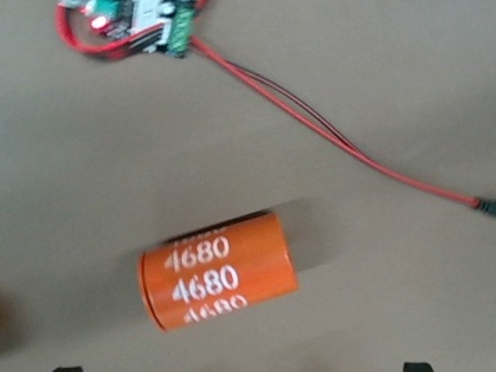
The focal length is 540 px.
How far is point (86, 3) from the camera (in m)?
0.26
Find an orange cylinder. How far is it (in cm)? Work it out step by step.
Position in the image: (207, 275)
Edge pixels: (142, 295), (287, 249)
Apparent size = √((287 - 142)² + (295 - 249)²) = 152 px
True size ≈ 7.9 cm
Depth = focal length · true size / apparent size = 540 · 7.9 / 152 = 28.1 cm
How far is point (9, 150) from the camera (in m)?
0.29
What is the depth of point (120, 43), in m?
0.27
